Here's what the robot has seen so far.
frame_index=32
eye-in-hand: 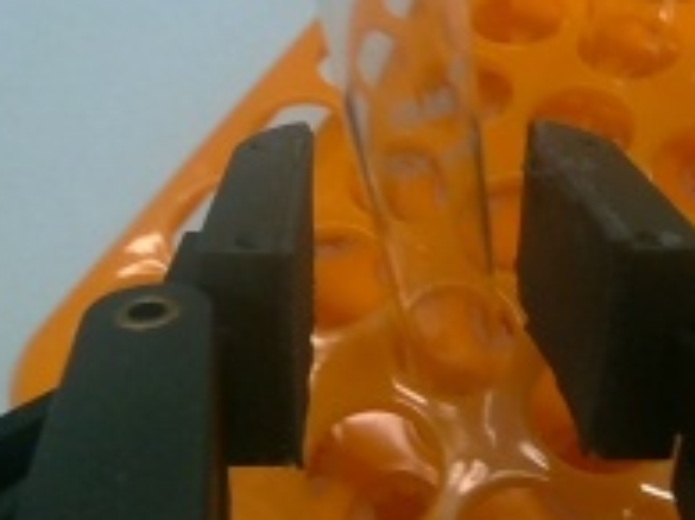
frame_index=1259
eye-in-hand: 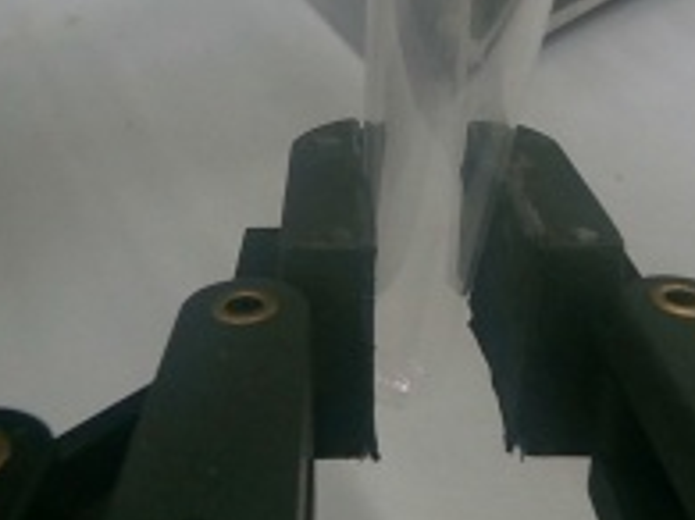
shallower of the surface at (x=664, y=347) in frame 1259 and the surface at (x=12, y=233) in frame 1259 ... The surface at (x=664, y=347) in frame 1259.
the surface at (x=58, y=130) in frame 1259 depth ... 267 mm.
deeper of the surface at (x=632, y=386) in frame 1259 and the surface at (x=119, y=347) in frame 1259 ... The surface at (x=119, y=347) in frame 1259.
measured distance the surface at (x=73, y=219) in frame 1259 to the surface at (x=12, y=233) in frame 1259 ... 19 mm.
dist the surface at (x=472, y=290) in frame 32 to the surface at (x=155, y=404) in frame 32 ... 67 mm.
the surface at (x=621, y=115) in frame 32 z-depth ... 131 mm.
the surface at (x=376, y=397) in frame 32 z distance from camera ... 112 mm.
